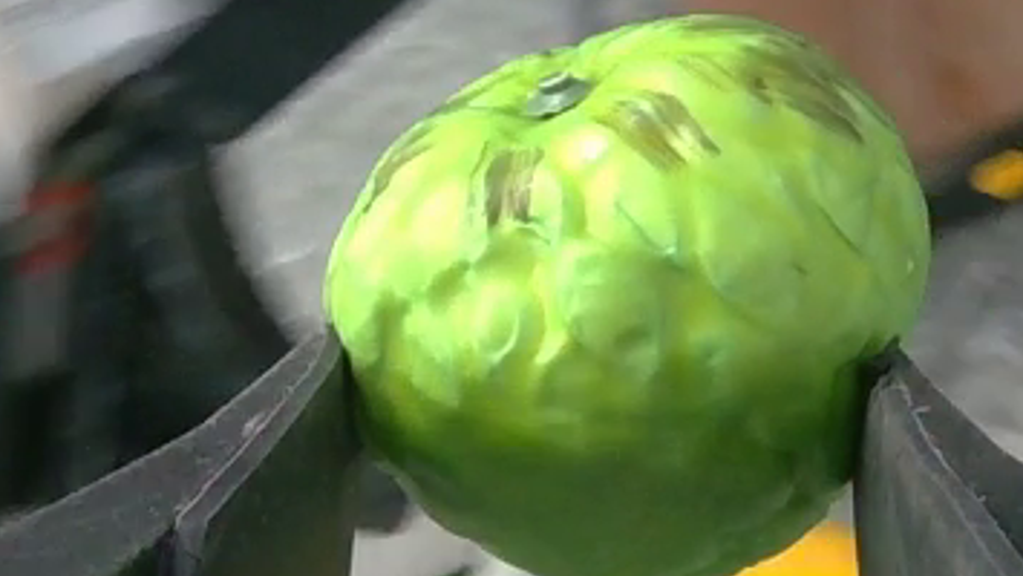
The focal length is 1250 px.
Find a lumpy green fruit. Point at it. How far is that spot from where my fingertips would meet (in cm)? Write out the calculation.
Where the fingertips would meet: pixel (616, 367), depth ≈ 14.9 cm
Lumpy green fruit: pixel (629, 260), depth ≈ 11.9 cm
Ahead = object depth − fingertip depth = 11.9 − 14.9 = -3.0 cm
Right of the fingertips ≈ 0.2 cm
Down from the fingertips ≈ -1.4 cm
Total distance = √(ahead² + right² + down²) = √((-3.0)² + 0.2² + (-1.4)²) = 3.3 cm
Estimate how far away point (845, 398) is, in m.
0.132
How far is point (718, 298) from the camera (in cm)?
12.1
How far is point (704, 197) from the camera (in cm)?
12.2
